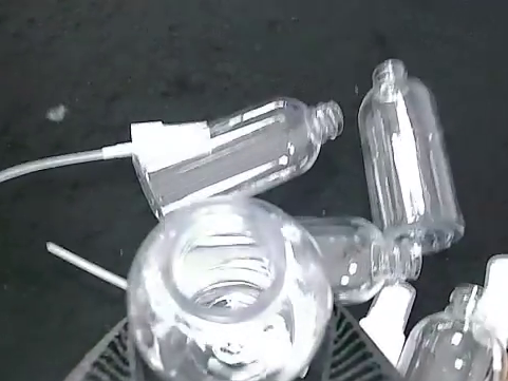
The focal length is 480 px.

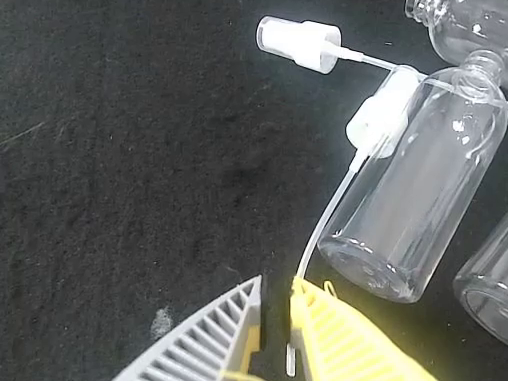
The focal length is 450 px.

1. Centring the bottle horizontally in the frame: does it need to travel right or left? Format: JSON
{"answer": "left"}
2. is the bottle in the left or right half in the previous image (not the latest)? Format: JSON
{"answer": "right"}
